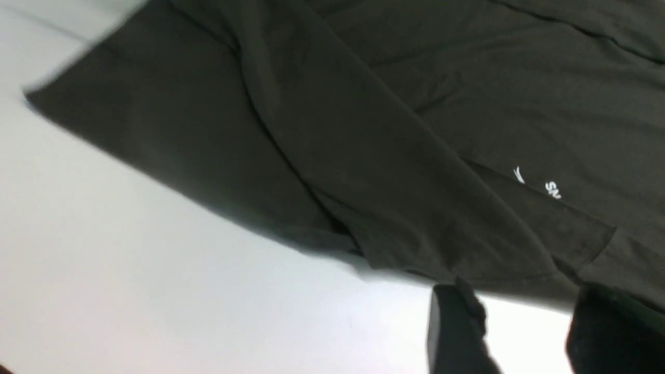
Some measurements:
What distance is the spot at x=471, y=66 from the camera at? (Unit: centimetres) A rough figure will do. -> ~50 cm
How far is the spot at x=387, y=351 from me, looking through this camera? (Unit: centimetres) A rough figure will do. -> ~38 cm
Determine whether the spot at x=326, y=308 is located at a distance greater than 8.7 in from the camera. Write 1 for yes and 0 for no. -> 1
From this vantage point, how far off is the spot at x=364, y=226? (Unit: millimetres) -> ~419 mm
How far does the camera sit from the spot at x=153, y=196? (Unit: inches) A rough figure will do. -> ~17 in
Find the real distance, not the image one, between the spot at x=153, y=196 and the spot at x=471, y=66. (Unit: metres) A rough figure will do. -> ~0.34 m
